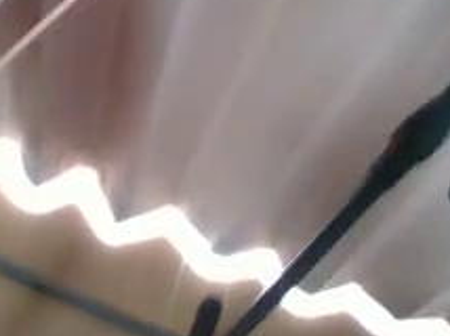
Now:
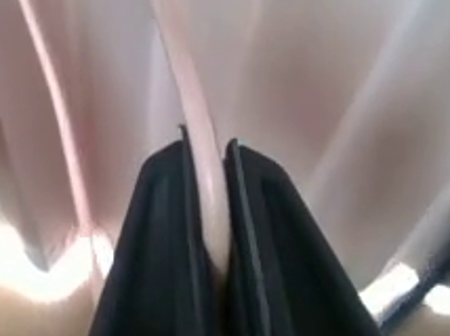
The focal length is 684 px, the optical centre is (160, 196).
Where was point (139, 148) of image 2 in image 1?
[150, 97]
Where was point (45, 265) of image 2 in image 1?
[36, 179]
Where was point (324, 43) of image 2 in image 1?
[338, 32]
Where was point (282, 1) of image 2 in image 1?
out of view
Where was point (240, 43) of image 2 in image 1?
[267, 10]
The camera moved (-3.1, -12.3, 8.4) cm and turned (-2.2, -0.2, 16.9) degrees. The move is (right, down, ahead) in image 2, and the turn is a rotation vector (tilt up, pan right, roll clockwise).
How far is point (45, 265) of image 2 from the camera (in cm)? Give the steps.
Same point in image 1: (36, 179)
Lens distortion: small
With the camera's turn undone = (36, 179) rotated by (2.2, 0.2, -16.9) degrees = (35, 190)
Disparity in y = 190 - 265 = -75 px
Pixels from centre = 190 - 196 = -6 px
Depth = (focal length * move down - pixels from centre * move ahead) / disparity = (684 * (-12.3) - (-6) * 8.4) / (-75) = (-8413.2 - (-50.4)) / (-75) = -8362.8 / (-75) = 111.5 cm
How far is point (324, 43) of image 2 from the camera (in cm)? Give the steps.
Same point in image 1: (338, 32)
Lens distortion: small
With the camera's turn undone = (338, 32) rotated by (2.2, 0.2, -16.9) degrees = (283, -42)
Disparity in y = -42 - 43 = -85 px
Pixels from centre = -42 - 196 = -238 px
Depth = (focal length * move down - pixels from centre * move ahead) / disparity = (684 * (-12.3) - (-238) * 8.4) / (-85) = (-8413.2 - (-1999.2)) / (-85) = -6414 / (-85) = 75.5 cm
